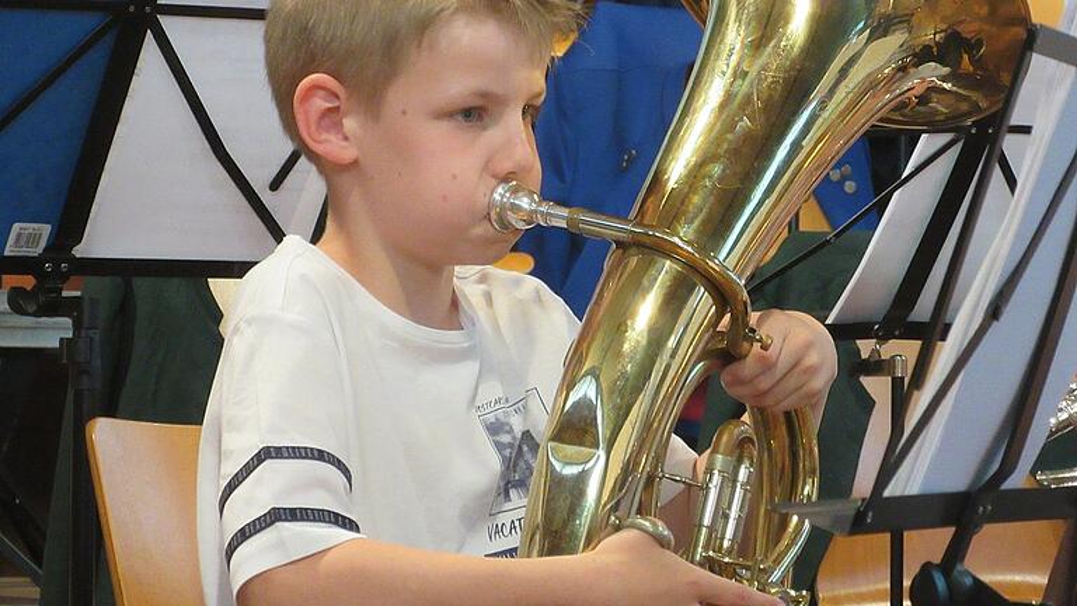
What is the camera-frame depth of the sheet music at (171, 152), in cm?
352.7
